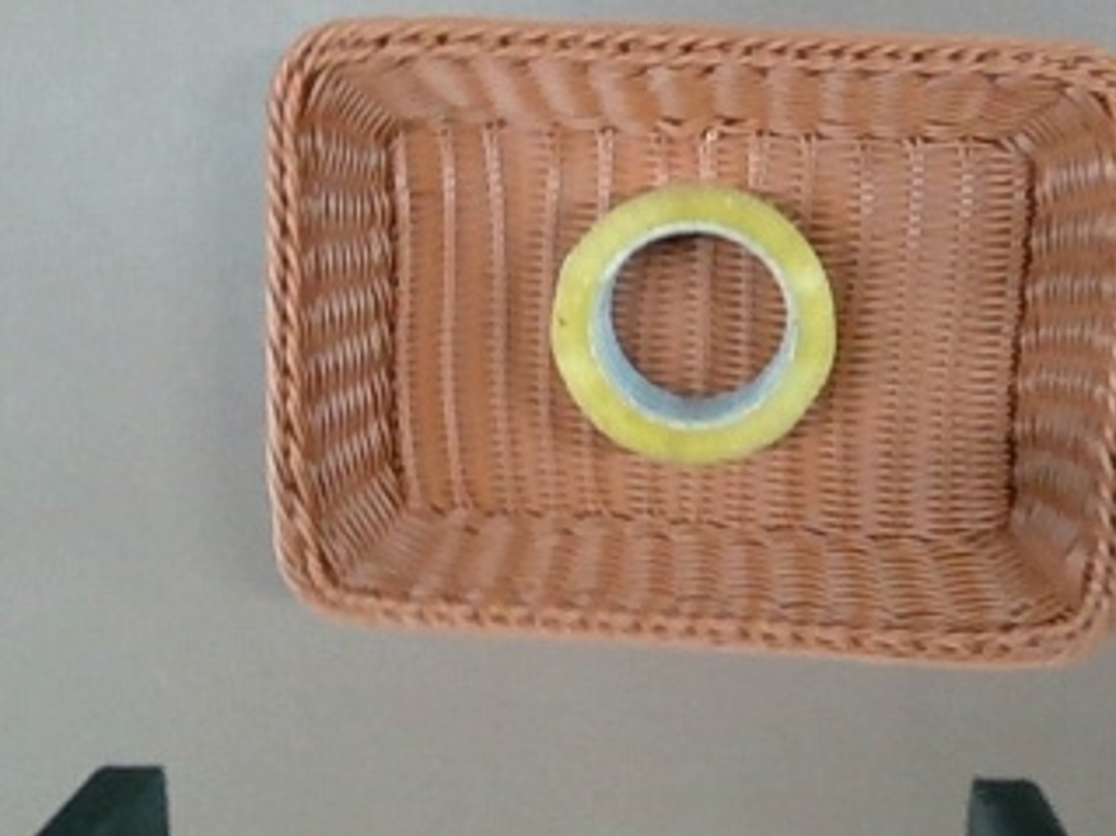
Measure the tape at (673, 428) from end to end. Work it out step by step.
Actual size ≈ 11.4 cm
Opposite edges: (551, 325), (834, 325)
Size in the image = 834 - 551 = 283 px
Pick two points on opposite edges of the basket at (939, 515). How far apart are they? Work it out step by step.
Actual size ≈ 24.0 cm
Opposite edges: (693, 640), (717, 32)
Size in the image = sqrt((717 - 693)^2 + (640 - 32)^2) = 608 px
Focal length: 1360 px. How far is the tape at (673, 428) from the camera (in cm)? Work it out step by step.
Depth = focal length * actual size / size in the image = 1360 * 11.4 / 283 = 54.8 cm
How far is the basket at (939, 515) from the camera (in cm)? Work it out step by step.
Depth = focal length * actual size / size in the image = 1360 * 24.0 / 608 = 53.7 cm
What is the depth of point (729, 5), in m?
0.572
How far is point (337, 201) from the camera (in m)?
0.562
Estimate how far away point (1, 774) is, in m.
0.635
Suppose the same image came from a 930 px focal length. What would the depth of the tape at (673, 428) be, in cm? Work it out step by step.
Depth = focal length * actual size / size in the image = 930 * 11.4 / 283 = 37.5 cm
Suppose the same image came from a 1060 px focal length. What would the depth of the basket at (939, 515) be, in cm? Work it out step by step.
Depth = focal length * actual size / size in the image = 1060 * 24.0 / 608 = 41.8 cm
